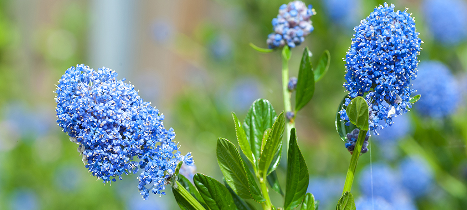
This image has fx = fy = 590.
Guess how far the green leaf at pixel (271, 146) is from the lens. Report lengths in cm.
It's roughly 20.8 cm from the lens.
